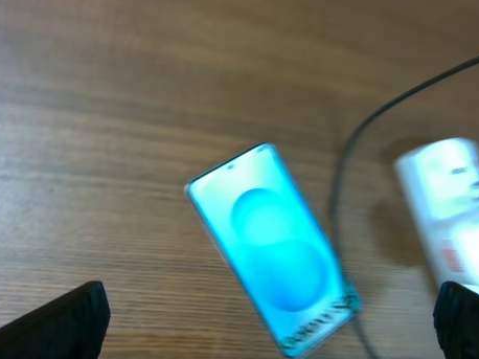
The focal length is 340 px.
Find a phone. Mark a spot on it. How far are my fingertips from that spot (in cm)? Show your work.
Where the fingertips would meet: pixel (272, 300), depth ≈ 9.5 cm
Phone: pixel (261, 226), depth ≈ 24.7 cm
Forward = object depth - fingertip depth = 24.7 - 9.5 = 15.2 cm
Right of the fingertips ≈ -0.9 cm
Down from the fingertips ≈ 0.0 cm
Straight-line distance = √(forward² + right² + down²) = √(15.2² + (-0.9)² + 0.0²) = 15.2 cm
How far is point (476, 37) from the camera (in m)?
0.334
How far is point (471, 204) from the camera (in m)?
0.269
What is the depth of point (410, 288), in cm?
27.6
